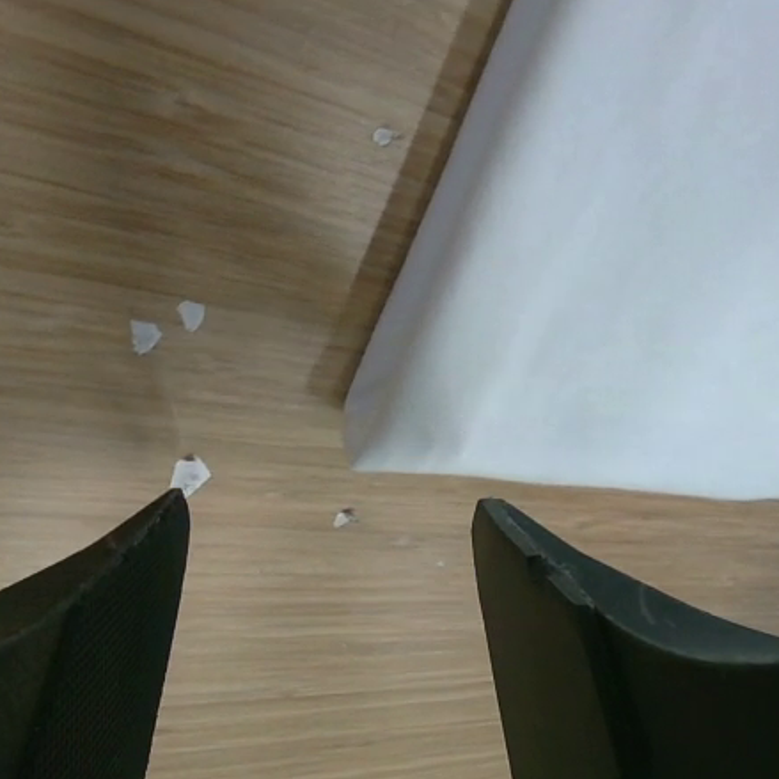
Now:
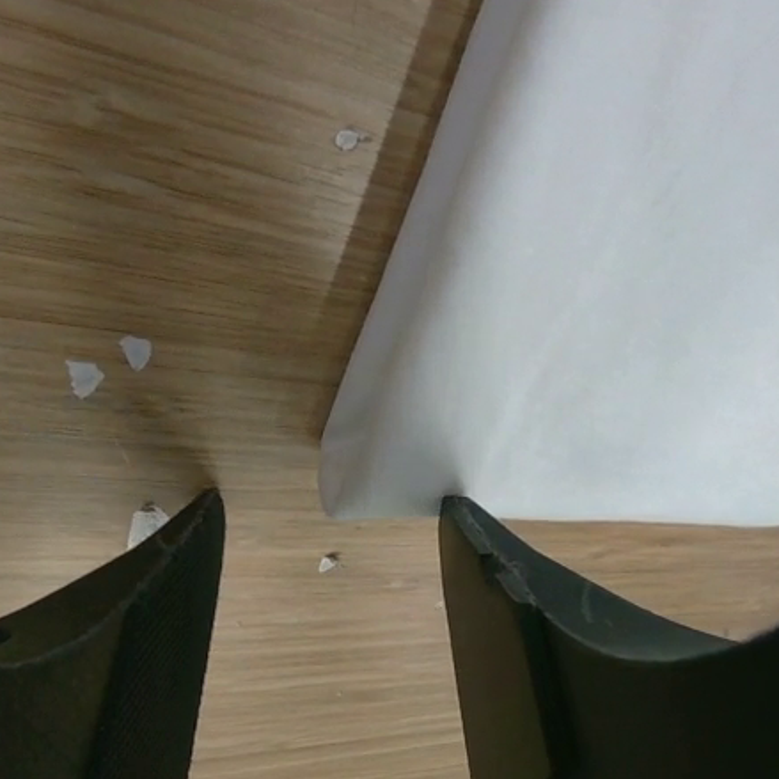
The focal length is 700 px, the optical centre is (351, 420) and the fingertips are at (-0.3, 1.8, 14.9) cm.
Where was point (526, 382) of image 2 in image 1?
[526, 354]
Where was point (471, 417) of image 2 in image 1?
[477, 389]
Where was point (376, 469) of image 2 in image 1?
[393, 433]
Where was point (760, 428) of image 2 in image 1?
[731, 407]
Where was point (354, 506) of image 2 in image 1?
[371, 465]
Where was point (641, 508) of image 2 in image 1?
[624, 477]
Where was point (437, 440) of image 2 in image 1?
[448, 409]
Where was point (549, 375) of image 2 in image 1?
[546, 349]
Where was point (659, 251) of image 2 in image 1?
[642, 242]
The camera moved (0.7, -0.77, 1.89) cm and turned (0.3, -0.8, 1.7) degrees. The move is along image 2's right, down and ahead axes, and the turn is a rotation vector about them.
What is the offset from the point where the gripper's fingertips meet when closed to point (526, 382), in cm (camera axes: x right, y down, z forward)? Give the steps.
Same point in image 1: (526, 354)
Lens distortion: small
Corrected for the turn = (526, 354) rotated by (-0.3, 0.8, -1.7) degrees = (534, 352)
Parallax in y = 352 − 382 = -30 px
Pixels from centre = 352 − 420 = -68 px
Depth = (focal length × move down − pixels from centre × move ahead) / parallax = (700 × (-0.77) − (-68) × 1.89) / (-30) = (-539 − (-128.52)) / (-30) = -410.48 / (-30) = 13.7 cm
Right of the camera = (x − centre x) × depth / focal length = (526 − 351) × 13.7 / 700 = 3.4 cm
Down from the camera = (y − centre y) × depth / focal length = (382 − 420) × 13.7 / 700 = -0.7 cm
Offset = (right, down, depth) − fingertips = (3.4, -0.7, 13.7) − (-0.3, 1.8, 14.9) = (3.7, -2.5, -1.2) cm
If I closed now, would that point be between the fingertips? no
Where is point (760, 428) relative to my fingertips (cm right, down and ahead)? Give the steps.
Same point in image 1: (731, 407)
Lens distortion: small
Corrected for the turn = (731, 407) rotated by (-0.3, 0.8, -1.7) degrees = (743, 399)
Parallax in y = 399 − 428 = -29 px
Pixels from centre = 399 − 420 = -21 px
Depth = (focal length × move down − pixels from centre × move ahead) / parallax = (700 × (-0.77) − (-21) × 1.89) / (-29) = (-539 − (-39.69)) / (-29) = -499.31 / (-29) = 17.2 cm
Right of the camera ≈ 10.2 cm
Down from the camera ≈ 0.2 cm
Offset = (right, down, depth) − fingertips = (10.2, 0.2, 17.2) − (-0.3, 1.8, 14.9) = (10.5, -1.6, 2.3) cm
If I closed now, would that point be between the fingertips? no
